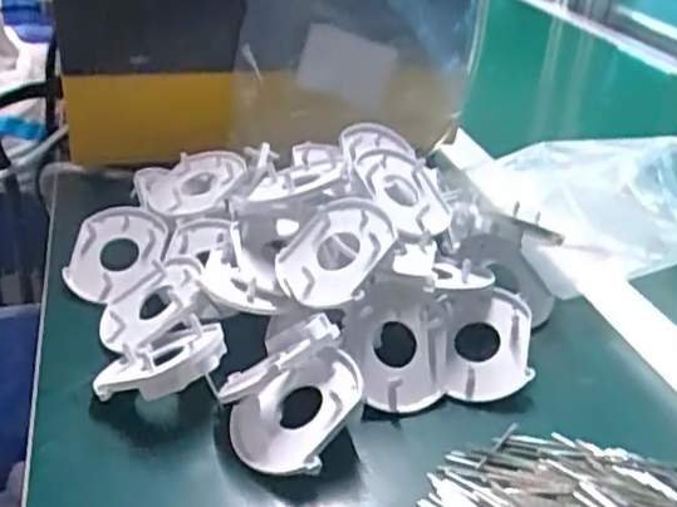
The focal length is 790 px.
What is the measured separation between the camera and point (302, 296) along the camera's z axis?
434mm

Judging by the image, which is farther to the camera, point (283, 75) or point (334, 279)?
point (283, 75)

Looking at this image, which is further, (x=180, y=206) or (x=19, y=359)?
(x=19, y=359)

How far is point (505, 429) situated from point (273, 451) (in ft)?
0.407

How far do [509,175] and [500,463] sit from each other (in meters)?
0.329

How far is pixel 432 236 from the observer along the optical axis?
1.611 feet

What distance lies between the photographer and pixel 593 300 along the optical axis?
0.542m

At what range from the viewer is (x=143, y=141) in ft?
2.444

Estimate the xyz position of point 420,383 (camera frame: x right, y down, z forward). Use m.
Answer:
(0.044, 0.071, 0.431)

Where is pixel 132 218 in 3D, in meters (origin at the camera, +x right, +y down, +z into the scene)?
(-0.135, -0.023, 0.520)

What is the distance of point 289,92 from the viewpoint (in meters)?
0.678

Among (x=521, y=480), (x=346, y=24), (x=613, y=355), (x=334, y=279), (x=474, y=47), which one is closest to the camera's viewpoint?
(x=521, y=480)

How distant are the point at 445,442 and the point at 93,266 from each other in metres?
0.254

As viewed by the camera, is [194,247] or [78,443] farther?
[194,247]

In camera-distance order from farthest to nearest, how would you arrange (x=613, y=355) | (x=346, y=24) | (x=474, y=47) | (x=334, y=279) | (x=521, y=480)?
(x=474, y=47), (x=346, y=24), (x=613, y=355), (x=334, y=279), (x=521, y=480)

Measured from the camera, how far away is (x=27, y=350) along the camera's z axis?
73.7 cm

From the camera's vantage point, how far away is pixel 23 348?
0.736m

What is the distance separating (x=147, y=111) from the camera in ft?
2.151

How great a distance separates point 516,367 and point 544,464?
6.2 centimetres

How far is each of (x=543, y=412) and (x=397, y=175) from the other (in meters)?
0.188

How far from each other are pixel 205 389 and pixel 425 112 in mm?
421

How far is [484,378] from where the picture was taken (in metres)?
0.442

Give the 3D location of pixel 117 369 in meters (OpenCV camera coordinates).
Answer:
(-0.122, 0.064, 0.437)
